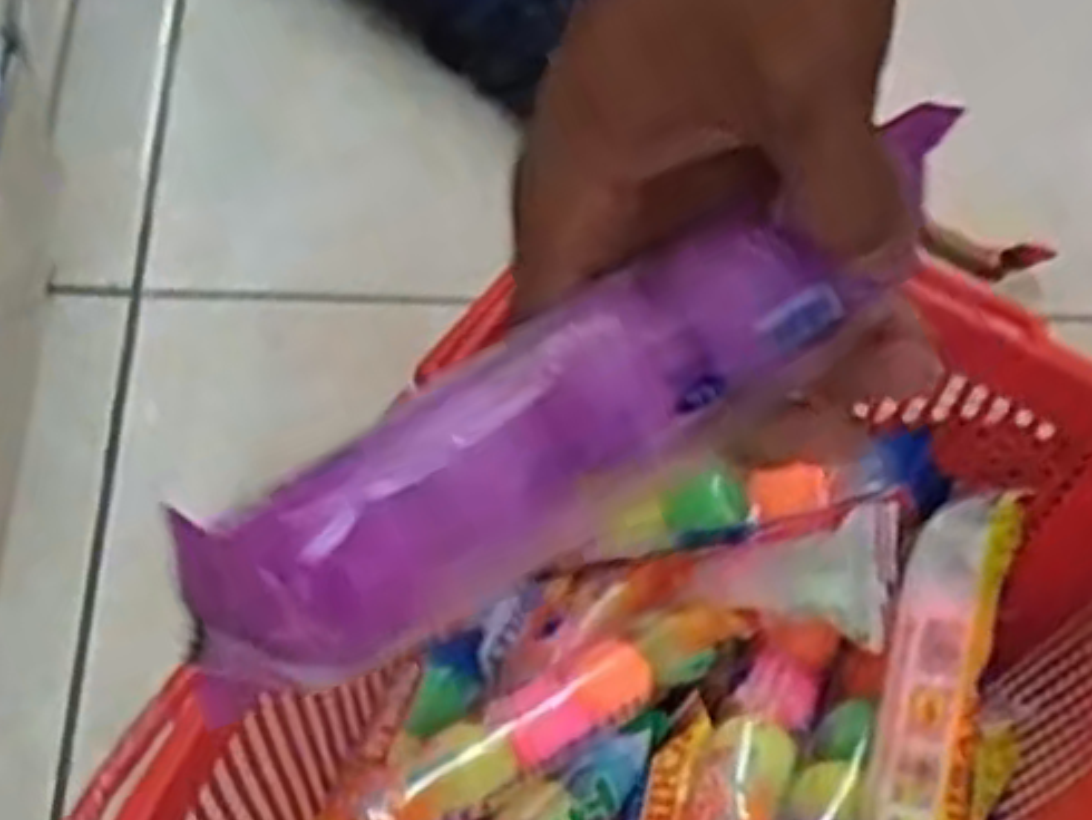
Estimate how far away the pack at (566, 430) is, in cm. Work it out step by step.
Endpoints: (194, 649), (869, 276)
True size ~ 16.1 cm
Size in pixels = sqrt((869 - 194)**2 + (649 - 276)**2) = 771 px
Focal length ~ 1410 px
Depth = focal length * true size / size in pixels = 1410 * 16.1 / 771 = 29.4 cm
